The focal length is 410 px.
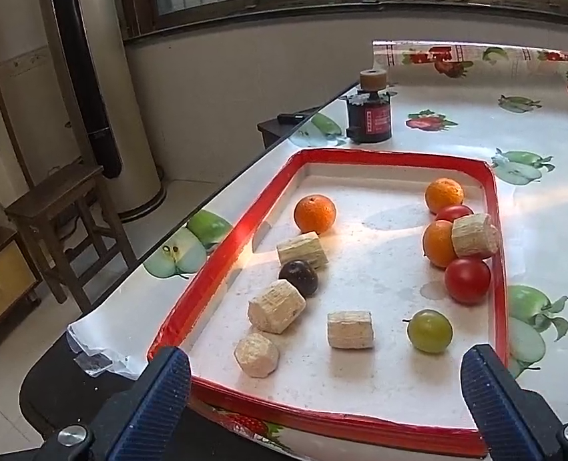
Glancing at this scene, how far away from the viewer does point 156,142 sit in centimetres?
222.1

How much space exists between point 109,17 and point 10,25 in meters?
0.573

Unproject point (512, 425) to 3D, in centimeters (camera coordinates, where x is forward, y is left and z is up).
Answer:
(7.3, -4.9, -4.3)

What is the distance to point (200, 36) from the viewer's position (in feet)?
5.710

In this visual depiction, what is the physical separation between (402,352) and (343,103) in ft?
1.474

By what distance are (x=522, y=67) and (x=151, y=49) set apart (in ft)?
5.880

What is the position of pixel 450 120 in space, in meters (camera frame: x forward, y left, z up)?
(0.555, -0.242, 0.164)

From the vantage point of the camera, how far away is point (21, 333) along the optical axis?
142.7cm

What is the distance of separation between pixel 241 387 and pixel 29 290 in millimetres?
1660

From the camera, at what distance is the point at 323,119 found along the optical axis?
1.805ft

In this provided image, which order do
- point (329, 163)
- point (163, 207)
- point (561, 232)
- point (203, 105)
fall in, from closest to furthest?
point (561, 232) < point (329, 163) < point (203, 105) < point (163, 207)

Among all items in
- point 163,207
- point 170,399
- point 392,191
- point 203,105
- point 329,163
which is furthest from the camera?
point 163,207

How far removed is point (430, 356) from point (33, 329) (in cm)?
169.4

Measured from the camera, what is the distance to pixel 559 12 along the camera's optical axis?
3.455ft

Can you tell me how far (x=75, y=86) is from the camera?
166.4cm

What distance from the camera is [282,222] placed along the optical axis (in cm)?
38.3

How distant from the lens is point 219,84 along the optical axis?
184.4cm

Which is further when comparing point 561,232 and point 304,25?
point 304,25

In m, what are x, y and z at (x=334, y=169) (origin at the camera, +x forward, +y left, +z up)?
(0.443, -0.055, 0.066)

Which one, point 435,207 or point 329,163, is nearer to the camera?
point 435,207

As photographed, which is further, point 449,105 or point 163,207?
point 163,207

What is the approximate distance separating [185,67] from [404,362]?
6.342ft

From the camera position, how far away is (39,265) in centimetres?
145.1
